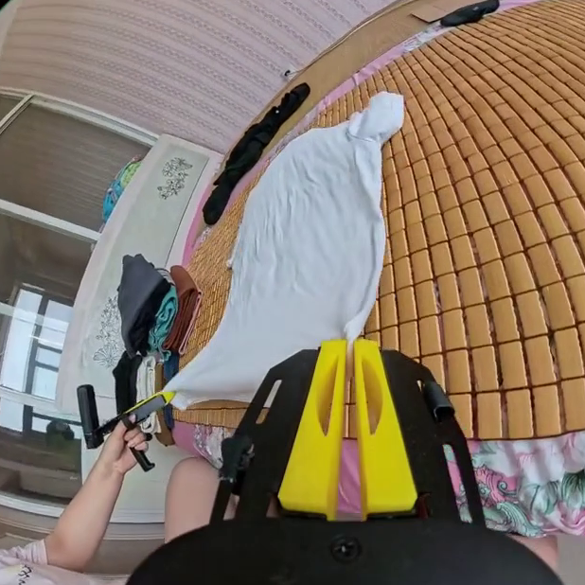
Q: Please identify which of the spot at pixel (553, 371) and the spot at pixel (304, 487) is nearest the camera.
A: spot at pixel (304, 487)
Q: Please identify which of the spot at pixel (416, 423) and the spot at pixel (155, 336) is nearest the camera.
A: spot at pixel (416, 423)
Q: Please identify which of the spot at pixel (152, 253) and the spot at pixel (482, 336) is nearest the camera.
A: spot at pixel (482, 336)
